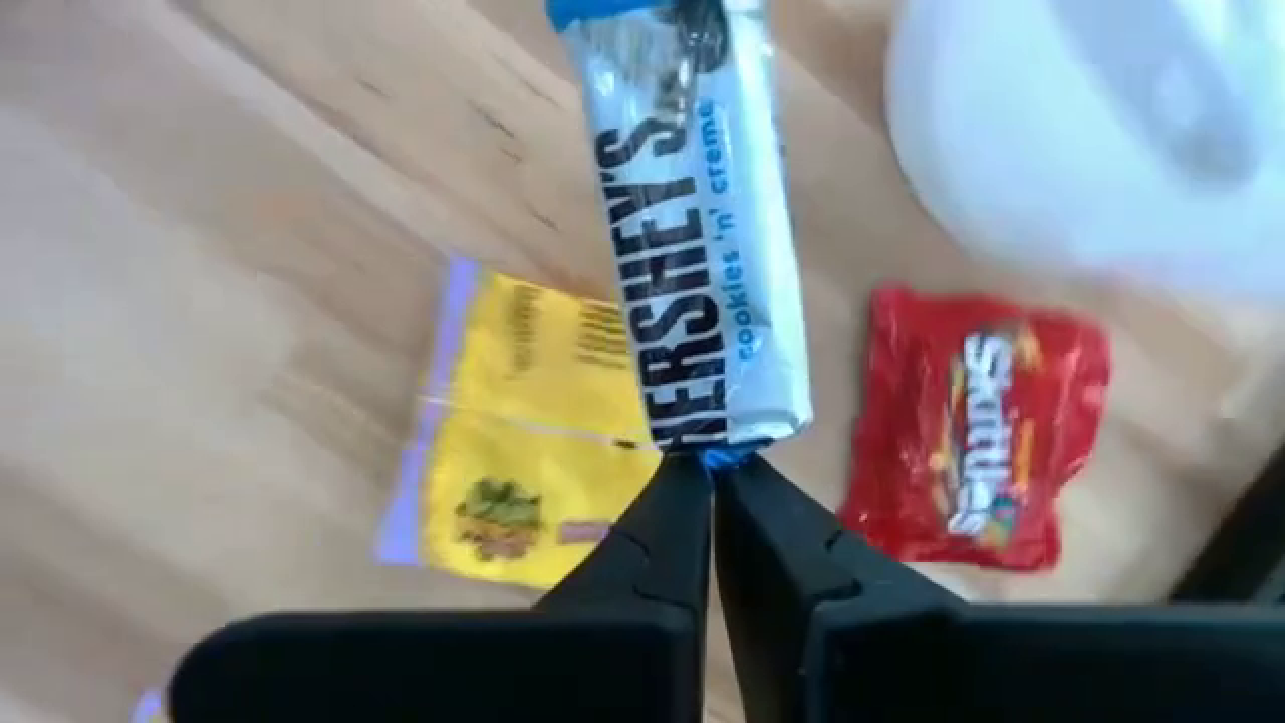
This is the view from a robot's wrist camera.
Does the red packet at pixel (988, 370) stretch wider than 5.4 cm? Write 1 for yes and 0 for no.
1
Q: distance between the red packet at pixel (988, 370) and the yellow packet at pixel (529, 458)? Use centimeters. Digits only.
13.0
